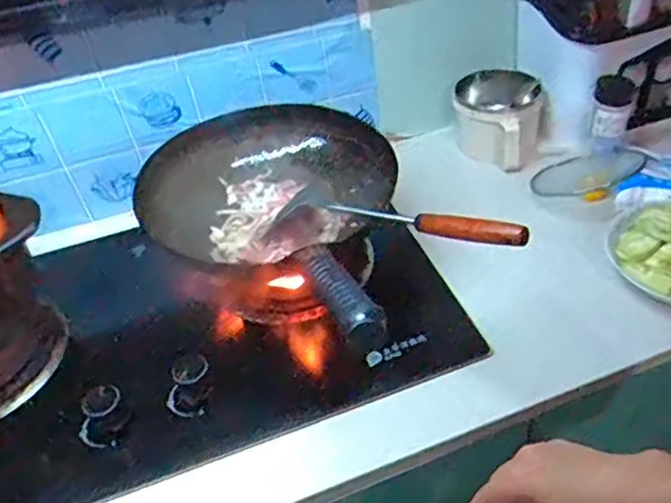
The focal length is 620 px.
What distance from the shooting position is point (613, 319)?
2.310 ft

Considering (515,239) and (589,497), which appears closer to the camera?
(589,497)

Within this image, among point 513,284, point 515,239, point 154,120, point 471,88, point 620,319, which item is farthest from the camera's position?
point 471,88

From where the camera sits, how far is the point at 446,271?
30.77 inches

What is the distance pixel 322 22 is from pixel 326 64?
0.061 m

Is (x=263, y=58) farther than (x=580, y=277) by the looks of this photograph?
Yes

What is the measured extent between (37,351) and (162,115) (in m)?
0.352

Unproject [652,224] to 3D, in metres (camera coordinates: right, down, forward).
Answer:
(0.393, -0.034, 0.744)

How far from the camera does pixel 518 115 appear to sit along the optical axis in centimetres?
90.8

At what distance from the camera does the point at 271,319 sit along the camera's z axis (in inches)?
30.81

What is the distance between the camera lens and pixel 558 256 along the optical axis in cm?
78.5

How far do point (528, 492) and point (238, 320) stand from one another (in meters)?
0.442

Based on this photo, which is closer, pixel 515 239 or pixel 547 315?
pixel 515 239

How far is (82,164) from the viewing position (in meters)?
0.910

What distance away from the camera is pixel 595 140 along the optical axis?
0.919 m

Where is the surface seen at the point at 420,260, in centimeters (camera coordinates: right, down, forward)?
(10.6, 1.1, 76.4)

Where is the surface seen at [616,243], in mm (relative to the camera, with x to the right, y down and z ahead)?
(354, -10, 760)

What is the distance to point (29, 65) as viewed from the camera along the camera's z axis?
0.837 metres

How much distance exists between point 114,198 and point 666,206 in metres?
0.765

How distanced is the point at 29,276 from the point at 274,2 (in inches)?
18.36

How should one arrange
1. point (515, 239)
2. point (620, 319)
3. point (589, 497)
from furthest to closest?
point (620, 319) > point (515, 239) > point (589, 497)

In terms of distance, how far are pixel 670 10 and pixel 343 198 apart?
661mm

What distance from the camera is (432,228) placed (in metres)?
0.624
